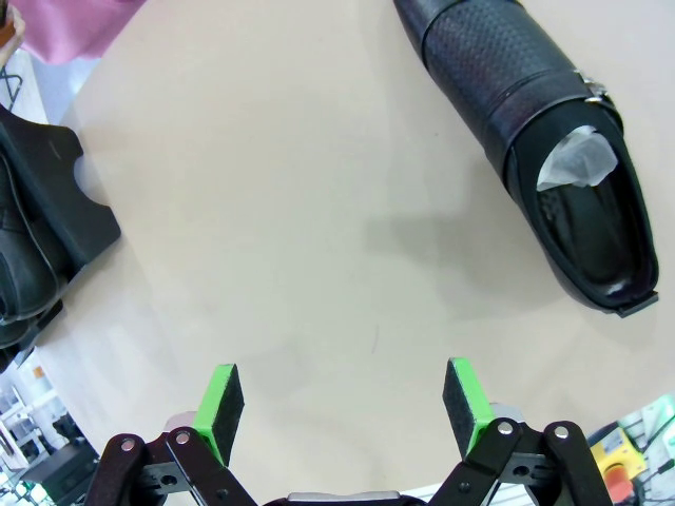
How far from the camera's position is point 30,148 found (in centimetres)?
30.7

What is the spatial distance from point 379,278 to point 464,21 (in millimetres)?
201

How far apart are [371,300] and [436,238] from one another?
0.075m

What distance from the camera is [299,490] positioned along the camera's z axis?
42.0 centimetres

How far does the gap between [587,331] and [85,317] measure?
0.606m

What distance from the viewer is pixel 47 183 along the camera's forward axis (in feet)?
1.053

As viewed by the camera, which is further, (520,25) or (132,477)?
(520,25)

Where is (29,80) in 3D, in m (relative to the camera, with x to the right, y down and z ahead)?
(-1.831, -1.071, 1.543)

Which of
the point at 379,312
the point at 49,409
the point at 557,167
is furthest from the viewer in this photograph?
the point at 49,409

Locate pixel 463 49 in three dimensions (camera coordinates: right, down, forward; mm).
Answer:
(72, -122, 189)

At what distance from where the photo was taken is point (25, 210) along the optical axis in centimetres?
31.1

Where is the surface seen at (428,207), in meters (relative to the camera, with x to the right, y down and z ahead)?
(0.068, -0.040, 0.279)

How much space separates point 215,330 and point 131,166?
19.9 cm

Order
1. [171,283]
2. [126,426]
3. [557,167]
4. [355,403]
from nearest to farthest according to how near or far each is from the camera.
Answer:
[557,167] → [355,403] → [171,283] → [126,426]

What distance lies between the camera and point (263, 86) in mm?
292

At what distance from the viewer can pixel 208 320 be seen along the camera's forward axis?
0.383 meters

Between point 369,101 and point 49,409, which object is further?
point 49,409

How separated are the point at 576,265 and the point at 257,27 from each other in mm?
298

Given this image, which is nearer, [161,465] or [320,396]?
[161,465]

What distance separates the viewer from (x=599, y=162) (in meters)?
0.165

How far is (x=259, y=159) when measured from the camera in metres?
0.312

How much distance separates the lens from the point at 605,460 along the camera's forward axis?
1.180 ft

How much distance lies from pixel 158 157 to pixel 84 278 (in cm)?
23.2
